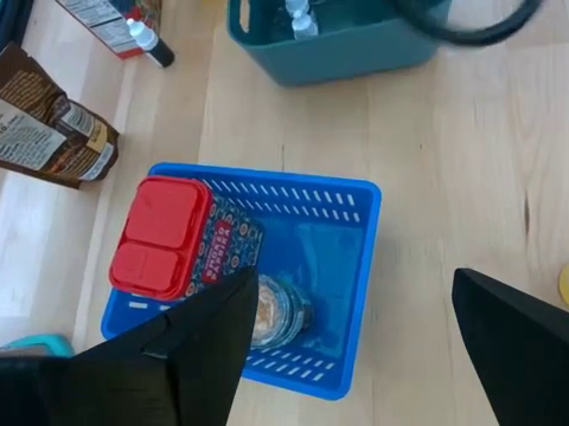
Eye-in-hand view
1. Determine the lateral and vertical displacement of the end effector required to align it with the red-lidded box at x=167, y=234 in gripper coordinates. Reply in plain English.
Shift 9.0 cm left and 2.2 cm down.
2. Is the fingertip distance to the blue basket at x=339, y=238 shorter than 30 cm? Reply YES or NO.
YES
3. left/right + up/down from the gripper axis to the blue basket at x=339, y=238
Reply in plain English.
Move 0.3 cm right and 4.9 cm down.
